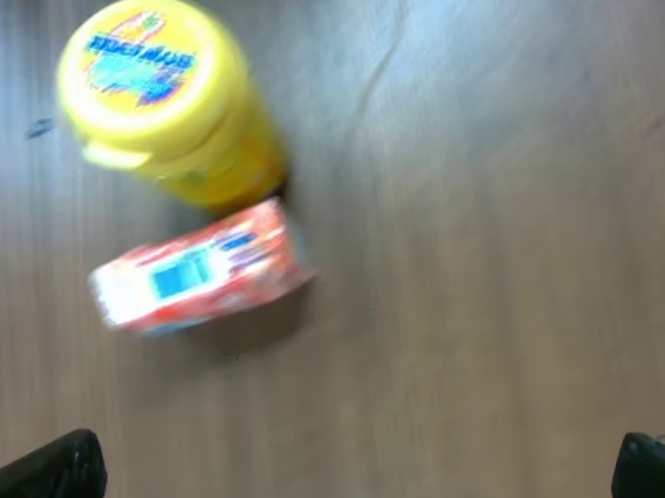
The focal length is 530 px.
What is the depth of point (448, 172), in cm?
24.7
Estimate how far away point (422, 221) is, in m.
0.24
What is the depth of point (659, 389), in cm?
23.2
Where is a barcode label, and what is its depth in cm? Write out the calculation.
Pixel: (180, 276)
Edges: (154, 287), (208, 264)
Size in the image = √((208 - 154)² + (287 - 264)²) = 59 px
Real size ≈ 2.3 cm
Distance from the camera = focal length · real size / size in the image = 530 · 2.3 / 59 = 20.7 cm
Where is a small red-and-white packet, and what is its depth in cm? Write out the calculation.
Pixel: (224, 268)
Edges: (102, 311), (293, 242)
Size in the image = √((293 - 102)² + (311 - 242)²) = 203 px
Real size ≈ 7.8 cm
Distance from the camera = focal length · real size / size in the image = 530 · 7.8 / 203 = 20.4 cm
